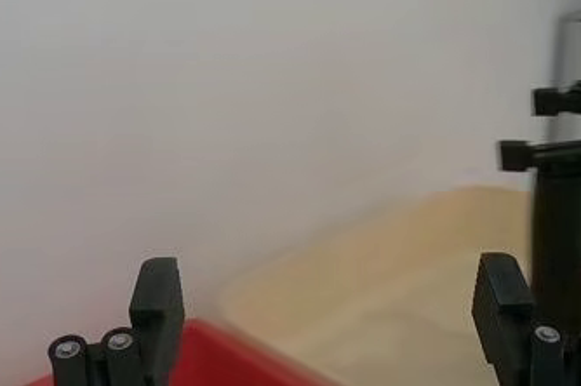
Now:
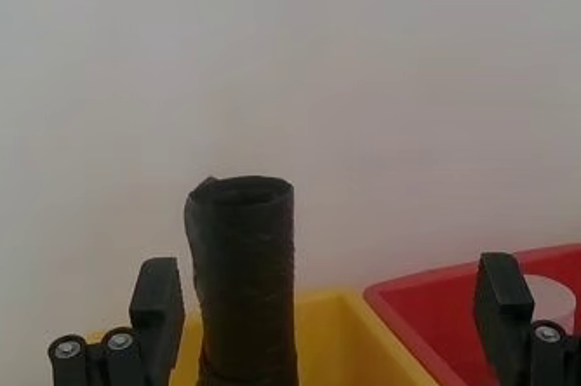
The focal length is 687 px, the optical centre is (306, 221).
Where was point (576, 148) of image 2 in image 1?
[173, 223]
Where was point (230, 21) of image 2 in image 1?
out of view
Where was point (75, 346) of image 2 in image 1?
on the gripper
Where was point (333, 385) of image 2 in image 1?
out of view
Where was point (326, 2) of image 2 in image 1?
out of view
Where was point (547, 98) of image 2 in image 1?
[128, 179]
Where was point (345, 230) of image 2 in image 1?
out of view
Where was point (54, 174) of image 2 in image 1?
out of view
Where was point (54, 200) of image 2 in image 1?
out of view
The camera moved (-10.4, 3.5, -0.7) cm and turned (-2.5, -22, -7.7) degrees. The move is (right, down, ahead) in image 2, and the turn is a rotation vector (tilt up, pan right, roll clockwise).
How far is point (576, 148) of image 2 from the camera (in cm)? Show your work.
Match in image 1: (173, 223)
Lens distortion: small
Without the rotation = (173, 223) rotated by (2.5, 22, 7.7) degrees = (442, 193)
Disparity in x = 442 - 576 = -134 px
Pixels from centre = 442 - 306 = 136 px
Depth = (focal length × move right - pixels from centre × move ahead) / disparity = (687 × (-10.4) - 136 × (-0.7)) / (-134) = (-7144.8 - (-95.2)) / (-134) = -7049.6 / (-134) = 52.6 cm
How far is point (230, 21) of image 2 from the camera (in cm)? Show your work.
Match in image 1: out of view, so can't triangulate
Estimated depth ≈ 39.2 cm
